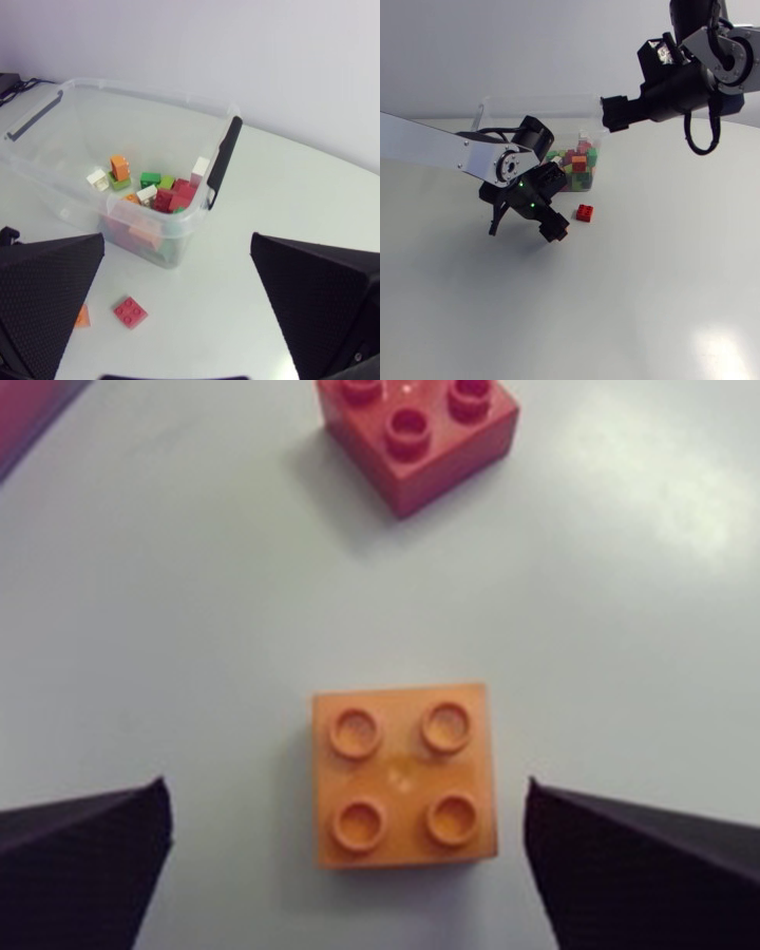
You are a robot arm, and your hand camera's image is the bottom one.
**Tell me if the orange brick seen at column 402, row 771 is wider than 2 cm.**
Yes

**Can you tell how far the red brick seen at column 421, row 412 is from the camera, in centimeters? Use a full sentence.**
The range from the camera to the red brick seen at column 421, row 412 is 13.5 cm.

